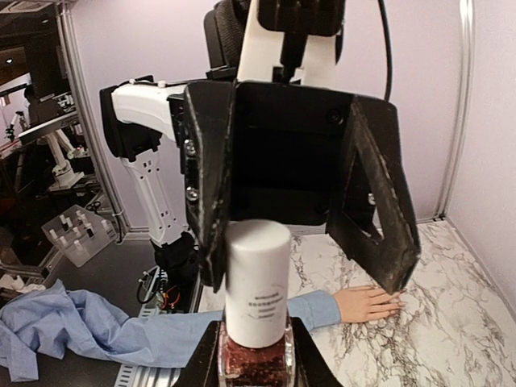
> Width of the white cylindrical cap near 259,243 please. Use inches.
0.6 in
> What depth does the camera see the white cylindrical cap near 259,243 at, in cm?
6.9 cm
